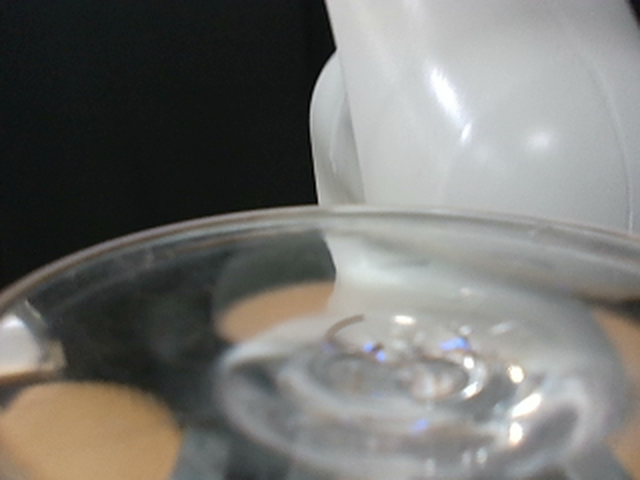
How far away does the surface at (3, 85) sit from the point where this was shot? It's about 56.9 cm away.
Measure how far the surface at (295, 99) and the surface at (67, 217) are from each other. Roughly 25.1 cm in a straight line.
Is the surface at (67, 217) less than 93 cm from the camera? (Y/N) Y
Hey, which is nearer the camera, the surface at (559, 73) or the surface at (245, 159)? Looks like the surface at (559, 73).
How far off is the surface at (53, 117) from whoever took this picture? Roughly 57.8 cm from the viewpoint.
